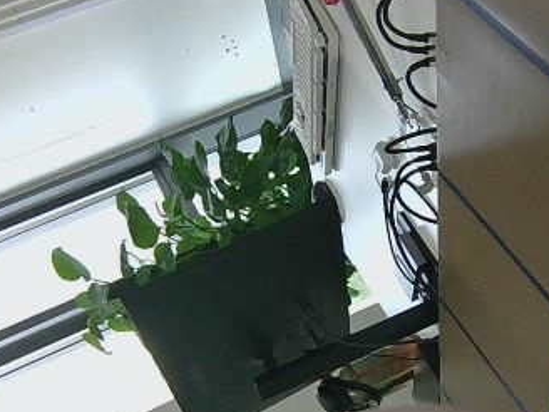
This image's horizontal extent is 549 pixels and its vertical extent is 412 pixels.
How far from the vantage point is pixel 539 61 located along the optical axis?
573mm

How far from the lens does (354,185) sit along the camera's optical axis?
1.480 m

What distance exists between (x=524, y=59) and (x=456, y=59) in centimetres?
11.4

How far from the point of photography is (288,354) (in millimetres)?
1275

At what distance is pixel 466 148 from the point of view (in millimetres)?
756

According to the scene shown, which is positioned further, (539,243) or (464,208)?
(464,208)

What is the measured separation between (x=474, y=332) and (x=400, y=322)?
0.280 m

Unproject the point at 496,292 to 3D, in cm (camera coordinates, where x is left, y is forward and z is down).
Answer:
(-24.2, 82.9, 9.4)

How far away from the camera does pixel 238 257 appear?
1.057 m

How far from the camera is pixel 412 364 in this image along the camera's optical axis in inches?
53.79

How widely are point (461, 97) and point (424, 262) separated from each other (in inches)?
20.79

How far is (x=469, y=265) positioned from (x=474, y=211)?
0.094 metres

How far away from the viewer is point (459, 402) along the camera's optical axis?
3.716ft

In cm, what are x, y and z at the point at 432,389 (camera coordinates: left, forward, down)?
(-26.4, 127.0, 30.7)

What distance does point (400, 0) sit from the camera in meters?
0.883

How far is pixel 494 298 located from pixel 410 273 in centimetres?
42.3

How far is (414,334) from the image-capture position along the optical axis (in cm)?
128.7

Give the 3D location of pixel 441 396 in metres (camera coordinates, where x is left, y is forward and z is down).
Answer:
(-0.266, 1.218, 0.305)

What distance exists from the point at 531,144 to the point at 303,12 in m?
0.686
